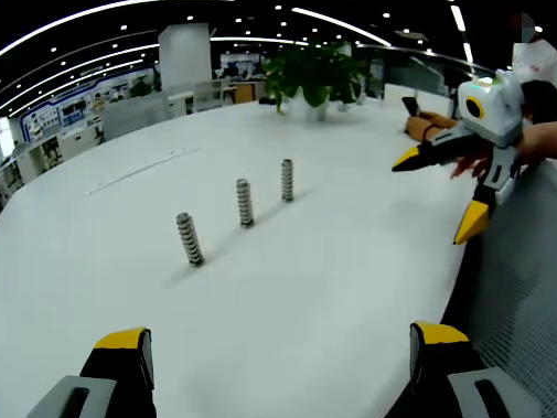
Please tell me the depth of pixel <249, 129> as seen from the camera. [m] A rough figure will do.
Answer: 0.68 m.
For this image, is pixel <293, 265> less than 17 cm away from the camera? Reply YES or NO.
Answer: NO
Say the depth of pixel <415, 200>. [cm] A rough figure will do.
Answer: Pixel <415, 200> sits about 33 cm away.
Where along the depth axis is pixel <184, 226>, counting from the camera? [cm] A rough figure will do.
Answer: I'd estimate 20 cm.
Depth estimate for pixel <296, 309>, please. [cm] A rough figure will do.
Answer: It's roughly 18 cm from the lens.
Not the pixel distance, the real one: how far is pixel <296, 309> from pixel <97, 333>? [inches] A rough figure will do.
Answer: Best guess: 8 in.
